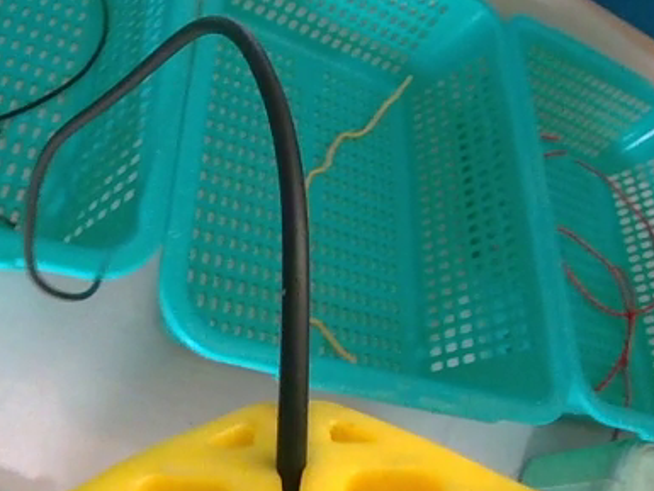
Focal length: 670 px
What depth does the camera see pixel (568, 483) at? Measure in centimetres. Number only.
46.8
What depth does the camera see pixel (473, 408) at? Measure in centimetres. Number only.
37.4
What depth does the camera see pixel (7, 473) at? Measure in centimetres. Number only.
33.1
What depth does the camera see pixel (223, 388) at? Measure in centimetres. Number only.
41.1
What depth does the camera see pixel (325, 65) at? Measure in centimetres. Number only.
56.9
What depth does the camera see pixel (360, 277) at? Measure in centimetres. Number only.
50.0
